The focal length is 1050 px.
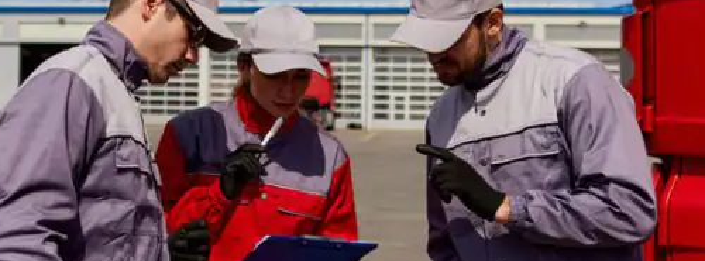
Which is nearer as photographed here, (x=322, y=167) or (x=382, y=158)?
(x=322, y=167)

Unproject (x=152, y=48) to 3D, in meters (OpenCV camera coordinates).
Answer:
(-0.45, -0.19, 2.36)

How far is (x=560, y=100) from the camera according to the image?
98.1 inches

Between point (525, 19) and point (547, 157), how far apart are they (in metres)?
44.9

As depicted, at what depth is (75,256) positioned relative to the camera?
216 centimetres

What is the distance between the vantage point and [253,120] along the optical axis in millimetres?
3104

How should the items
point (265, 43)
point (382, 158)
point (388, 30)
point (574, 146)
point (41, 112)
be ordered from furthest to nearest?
point (388, 30)
point (382, 158)
point (265, 43)
point (574, 146)
point (41, 112)

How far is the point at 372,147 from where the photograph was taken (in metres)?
29.5

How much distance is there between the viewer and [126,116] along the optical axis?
7.36 feet

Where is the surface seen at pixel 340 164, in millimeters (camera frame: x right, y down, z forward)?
(-37, 101, 3137)

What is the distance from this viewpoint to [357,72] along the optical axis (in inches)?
1842

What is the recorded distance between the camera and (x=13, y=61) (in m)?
48.2

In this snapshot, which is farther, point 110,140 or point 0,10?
point 0,10

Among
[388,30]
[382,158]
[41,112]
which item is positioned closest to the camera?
[41,112]

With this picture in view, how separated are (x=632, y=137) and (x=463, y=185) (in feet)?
1.30

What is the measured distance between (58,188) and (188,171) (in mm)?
984

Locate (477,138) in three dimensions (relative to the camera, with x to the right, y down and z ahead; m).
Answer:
(0.31, 0.02, 2.61)

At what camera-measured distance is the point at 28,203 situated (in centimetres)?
201

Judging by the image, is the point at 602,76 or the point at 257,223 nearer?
the point at 602,76

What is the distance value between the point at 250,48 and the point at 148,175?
2.68ft

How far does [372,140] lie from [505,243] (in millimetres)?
32456

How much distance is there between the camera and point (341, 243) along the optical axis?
8.70 ft

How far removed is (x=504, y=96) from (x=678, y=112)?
2.75 ft
